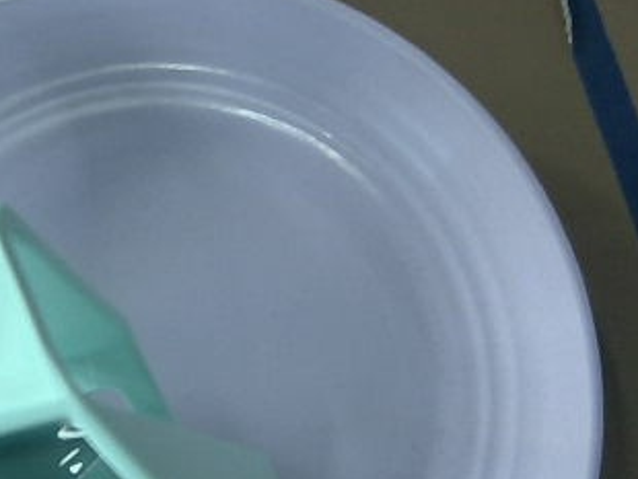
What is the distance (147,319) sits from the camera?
0.755 ft

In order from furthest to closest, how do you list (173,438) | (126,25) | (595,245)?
(595,245), (126,25), (173,438)

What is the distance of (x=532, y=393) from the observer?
221 millimetres

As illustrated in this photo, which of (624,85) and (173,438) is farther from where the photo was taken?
(624,85)

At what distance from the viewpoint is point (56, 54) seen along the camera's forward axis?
21.9cm

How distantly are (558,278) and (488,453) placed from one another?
0.044 m

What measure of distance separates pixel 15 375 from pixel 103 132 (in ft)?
0.351

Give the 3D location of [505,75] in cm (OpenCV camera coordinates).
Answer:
(4.5, -4.0, 24.0)

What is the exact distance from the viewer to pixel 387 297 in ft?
0.759

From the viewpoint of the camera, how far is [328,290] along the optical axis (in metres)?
0.232

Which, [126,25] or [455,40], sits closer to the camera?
[126,25]

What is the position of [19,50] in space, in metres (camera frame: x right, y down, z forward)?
(-0.069, -0.044, 0.217)

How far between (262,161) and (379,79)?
34 mm

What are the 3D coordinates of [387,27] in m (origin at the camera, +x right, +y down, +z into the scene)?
(0.017, -0.052, 0.239)

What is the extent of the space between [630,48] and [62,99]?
137 millimetres

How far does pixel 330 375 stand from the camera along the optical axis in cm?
23.1

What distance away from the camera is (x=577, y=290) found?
0.697 feet

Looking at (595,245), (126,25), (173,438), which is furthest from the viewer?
(595,245)

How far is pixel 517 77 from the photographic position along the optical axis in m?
0.240

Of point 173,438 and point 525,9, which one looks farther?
point 525,9

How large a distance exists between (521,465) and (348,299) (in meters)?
0.055

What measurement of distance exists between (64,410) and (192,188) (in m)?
0.110

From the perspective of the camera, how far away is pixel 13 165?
22.5cm
